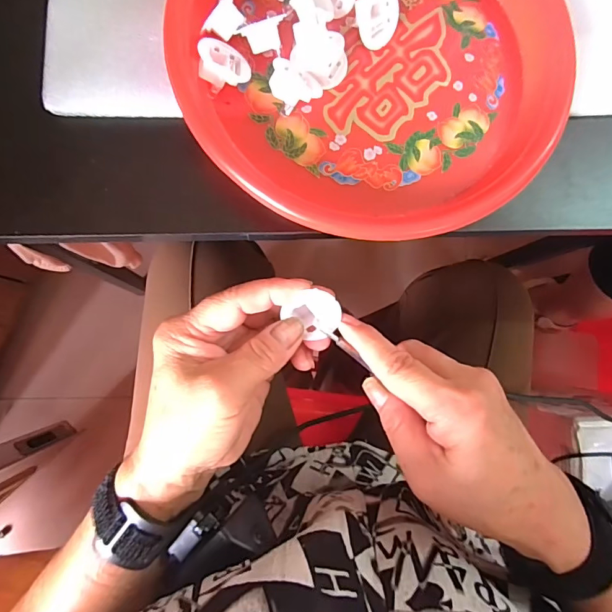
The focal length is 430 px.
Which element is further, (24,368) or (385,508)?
(24,368)

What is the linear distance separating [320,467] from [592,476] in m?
0.435

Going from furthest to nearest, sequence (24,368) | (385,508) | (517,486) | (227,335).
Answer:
(24,368) > (385,508) > (227,335) > (517,486)

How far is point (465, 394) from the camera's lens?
0.680ft

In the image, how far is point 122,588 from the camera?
247 millimetres

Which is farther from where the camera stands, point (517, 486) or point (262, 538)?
point (262, 538)

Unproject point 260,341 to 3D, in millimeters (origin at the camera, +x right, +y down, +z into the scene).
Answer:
(-24, 18, 228)

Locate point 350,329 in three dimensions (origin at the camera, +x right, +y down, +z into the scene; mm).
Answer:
(25, 12, 237)

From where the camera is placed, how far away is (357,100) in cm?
25.8

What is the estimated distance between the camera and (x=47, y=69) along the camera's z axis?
24.3 cm

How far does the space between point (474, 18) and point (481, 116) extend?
0.229ft

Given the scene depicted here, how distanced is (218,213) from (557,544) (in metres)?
0.256

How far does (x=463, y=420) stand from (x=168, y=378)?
0.144 metres

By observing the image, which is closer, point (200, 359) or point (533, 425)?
point (200, 359)

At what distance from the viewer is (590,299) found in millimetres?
862

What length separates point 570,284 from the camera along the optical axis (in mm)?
896

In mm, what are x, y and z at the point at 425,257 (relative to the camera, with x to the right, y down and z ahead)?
(294, -124, 1037)

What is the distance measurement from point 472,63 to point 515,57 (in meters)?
0.031

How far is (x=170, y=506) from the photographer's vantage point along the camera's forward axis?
0.238 metres

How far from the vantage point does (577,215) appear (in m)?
0.279

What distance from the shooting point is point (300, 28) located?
0.243 m

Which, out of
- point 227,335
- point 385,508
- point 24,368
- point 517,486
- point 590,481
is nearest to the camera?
point 517,486

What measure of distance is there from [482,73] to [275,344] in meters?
0.220
